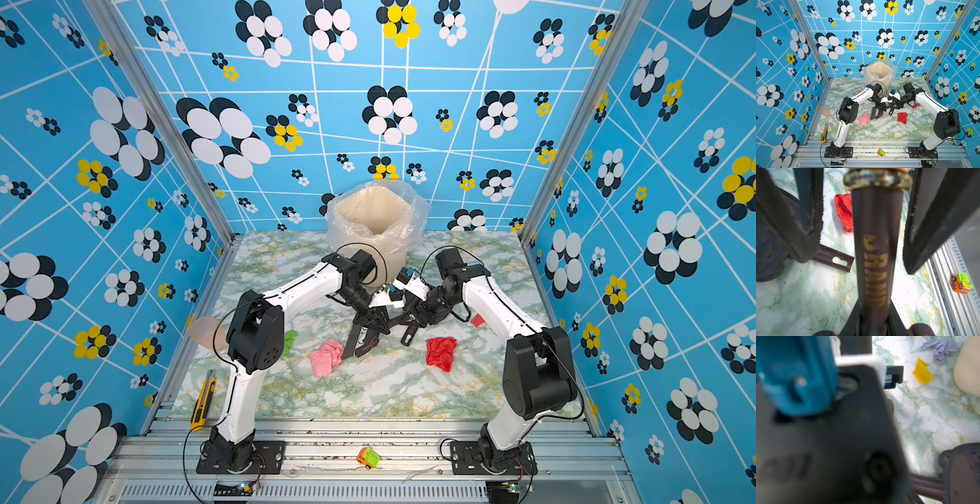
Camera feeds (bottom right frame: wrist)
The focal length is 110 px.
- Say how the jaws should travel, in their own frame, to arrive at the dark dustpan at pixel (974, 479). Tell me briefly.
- Estimate: 185 mm right, 82 mm down and 49 mm forward.
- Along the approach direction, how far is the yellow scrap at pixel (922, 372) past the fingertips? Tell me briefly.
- Approximately 183 mm.
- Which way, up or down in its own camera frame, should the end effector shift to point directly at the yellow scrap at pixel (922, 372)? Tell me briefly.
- Up, in the camera frame.
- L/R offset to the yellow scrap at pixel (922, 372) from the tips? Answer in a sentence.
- It comes to 131 mm right.
